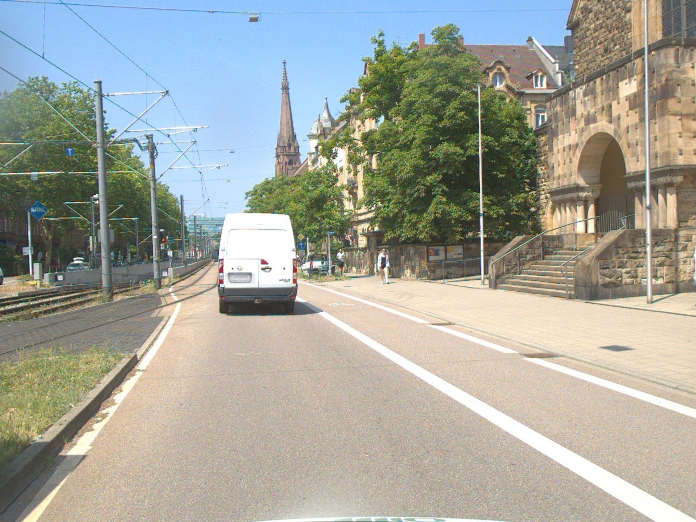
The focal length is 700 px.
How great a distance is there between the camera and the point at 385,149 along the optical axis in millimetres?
40190

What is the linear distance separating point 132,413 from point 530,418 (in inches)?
150

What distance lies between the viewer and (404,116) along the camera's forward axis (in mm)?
36823

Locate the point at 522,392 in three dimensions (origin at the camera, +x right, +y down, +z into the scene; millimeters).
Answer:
(1951, 1402, 7842)

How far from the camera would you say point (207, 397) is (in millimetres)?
7524

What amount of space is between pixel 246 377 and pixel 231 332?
5.07 metres

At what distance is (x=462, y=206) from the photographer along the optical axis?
32.9 metres

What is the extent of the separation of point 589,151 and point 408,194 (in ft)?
36.0

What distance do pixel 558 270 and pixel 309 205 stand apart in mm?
20622

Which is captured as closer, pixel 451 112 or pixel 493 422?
pixel 493 422

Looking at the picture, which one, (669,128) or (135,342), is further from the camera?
(669,128)

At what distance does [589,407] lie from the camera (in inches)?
280

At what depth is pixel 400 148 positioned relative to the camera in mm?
34360

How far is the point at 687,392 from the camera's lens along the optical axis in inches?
304

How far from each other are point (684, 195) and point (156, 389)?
17274 mm

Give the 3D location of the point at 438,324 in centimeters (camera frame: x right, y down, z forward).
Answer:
(193, 129, 1505)

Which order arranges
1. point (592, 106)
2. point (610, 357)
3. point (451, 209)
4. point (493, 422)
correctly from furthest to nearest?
point (451, 209) > point (592, 106) > point (610, 357) > point (493, 422)

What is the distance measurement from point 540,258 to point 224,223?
13.1 meters

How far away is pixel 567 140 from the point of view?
25278 millimetres

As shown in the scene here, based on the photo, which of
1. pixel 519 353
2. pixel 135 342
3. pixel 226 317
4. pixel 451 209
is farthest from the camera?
pixel 451 209

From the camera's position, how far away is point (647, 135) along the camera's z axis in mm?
20610

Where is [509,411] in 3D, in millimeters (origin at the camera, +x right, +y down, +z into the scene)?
(1574, 1400, 6849)

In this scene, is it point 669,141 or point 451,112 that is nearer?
point 669,141
